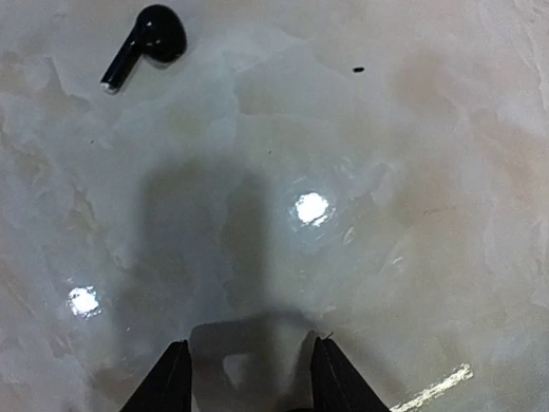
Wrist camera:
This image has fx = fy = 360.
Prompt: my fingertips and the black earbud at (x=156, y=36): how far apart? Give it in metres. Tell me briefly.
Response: Estimated at 0.097 m.

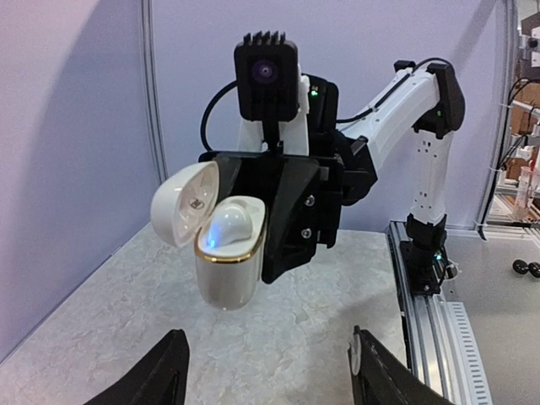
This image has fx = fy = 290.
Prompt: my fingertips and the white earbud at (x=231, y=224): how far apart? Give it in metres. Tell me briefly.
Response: Estimated at 0.046 m.

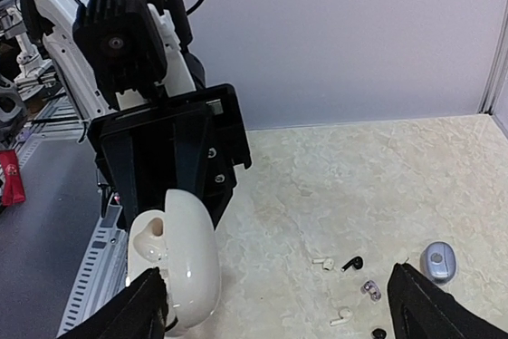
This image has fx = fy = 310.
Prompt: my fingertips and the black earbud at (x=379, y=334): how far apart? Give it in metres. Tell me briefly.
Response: Estimated at 0.323 m.

